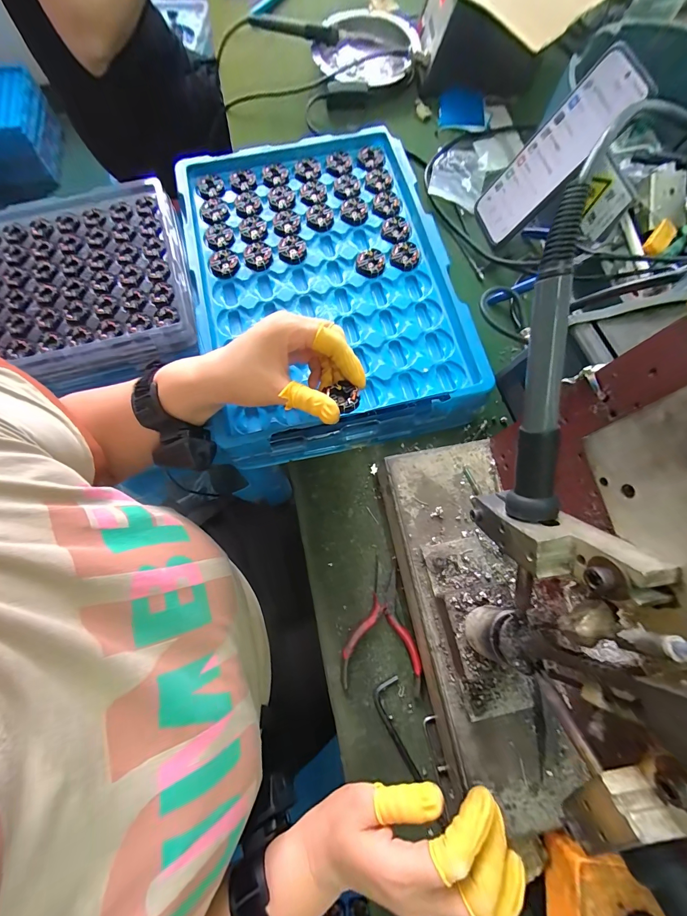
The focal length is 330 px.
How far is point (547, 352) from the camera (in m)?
0.141
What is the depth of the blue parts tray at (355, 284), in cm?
38.4
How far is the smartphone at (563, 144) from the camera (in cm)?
37.4
